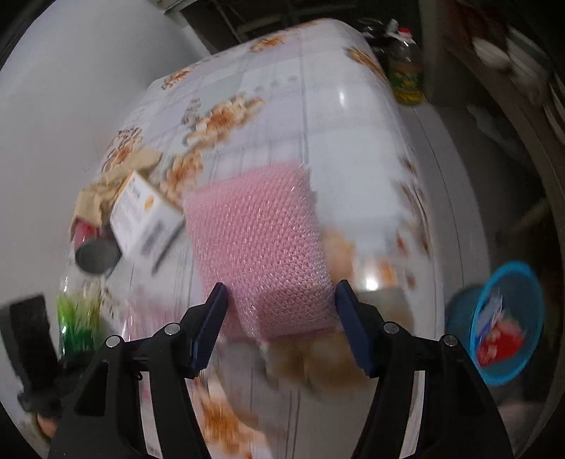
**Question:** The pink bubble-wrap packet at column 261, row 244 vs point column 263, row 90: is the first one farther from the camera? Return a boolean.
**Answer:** false

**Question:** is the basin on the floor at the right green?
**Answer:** No, it's blue.

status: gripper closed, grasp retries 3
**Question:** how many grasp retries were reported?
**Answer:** 3 retries

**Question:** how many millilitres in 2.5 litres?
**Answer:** 2500 ml

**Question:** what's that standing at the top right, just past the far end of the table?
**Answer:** It's a bottle of yellowish liquid with a red cap.

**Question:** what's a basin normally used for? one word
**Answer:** Washing

